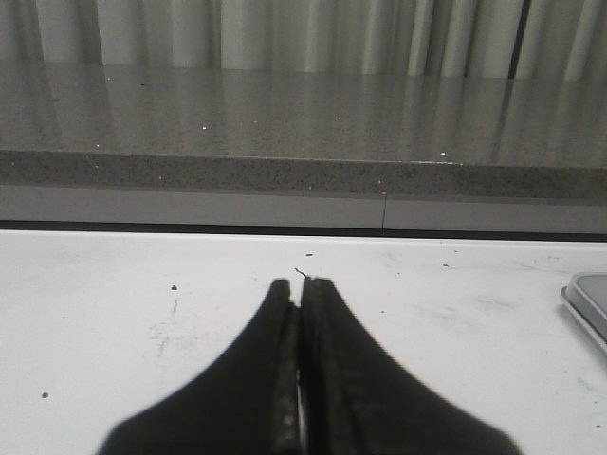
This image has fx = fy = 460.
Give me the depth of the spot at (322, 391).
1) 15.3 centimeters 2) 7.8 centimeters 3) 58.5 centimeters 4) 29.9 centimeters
2
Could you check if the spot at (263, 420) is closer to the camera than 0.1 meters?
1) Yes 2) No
1
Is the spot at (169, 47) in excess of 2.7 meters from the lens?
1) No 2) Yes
1
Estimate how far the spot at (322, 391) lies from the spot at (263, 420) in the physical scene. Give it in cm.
1.9 centimeters
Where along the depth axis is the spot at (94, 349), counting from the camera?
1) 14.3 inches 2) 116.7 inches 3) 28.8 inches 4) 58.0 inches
1
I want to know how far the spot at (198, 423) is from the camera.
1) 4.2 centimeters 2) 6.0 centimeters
2
